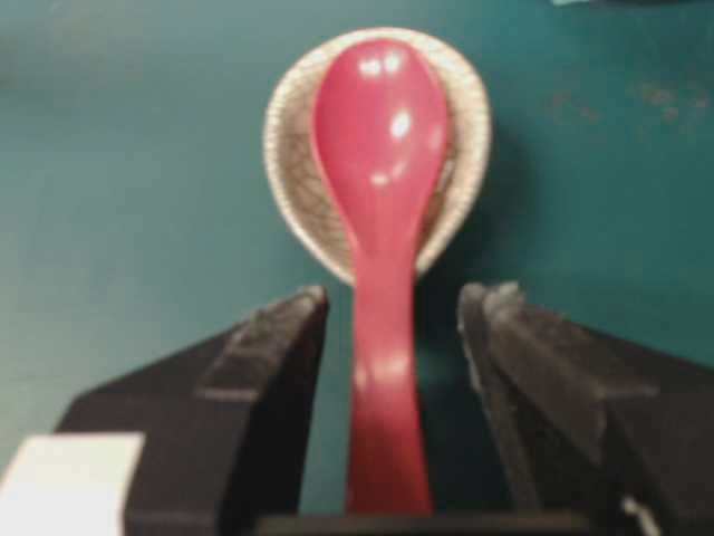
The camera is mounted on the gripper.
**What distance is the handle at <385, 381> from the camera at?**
approximately 15.7 cm

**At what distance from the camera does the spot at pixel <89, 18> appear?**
approximately 29.4 cm

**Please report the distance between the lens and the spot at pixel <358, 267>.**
approximately 18.3 cm

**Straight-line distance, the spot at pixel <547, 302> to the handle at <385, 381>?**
approximately 7.3 cm

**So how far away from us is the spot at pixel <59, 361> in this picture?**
approximately 21.3 cm

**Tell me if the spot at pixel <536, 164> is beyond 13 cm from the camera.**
yes

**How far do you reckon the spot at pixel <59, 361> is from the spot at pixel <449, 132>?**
approximately 13.3 cm

